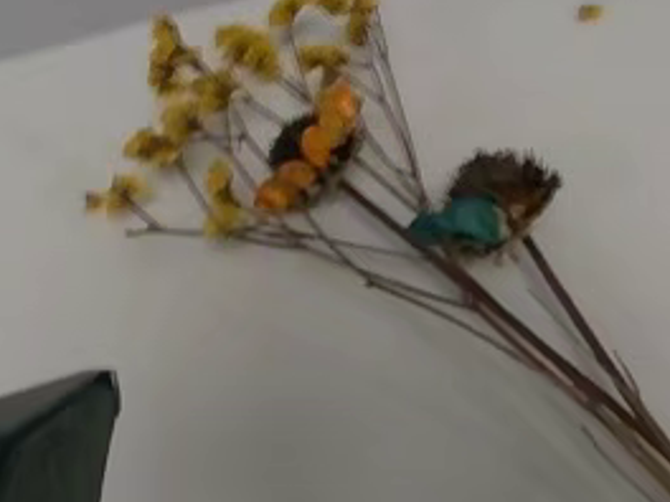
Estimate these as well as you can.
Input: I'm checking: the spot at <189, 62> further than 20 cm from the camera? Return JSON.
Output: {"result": true}
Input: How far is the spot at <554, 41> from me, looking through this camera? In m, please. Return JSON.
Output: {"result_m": 0.299}
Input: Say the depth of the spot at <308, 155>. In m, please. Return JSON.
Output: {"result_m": 0.256}
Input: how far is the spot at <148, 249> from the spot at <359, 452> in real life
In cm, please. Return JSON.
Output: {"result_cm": 8.0}
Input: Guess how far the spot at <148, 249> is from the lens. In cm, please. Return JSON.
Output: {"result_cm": 25.9}
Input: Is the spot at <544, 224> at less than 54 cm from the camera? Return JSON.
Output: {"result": true}
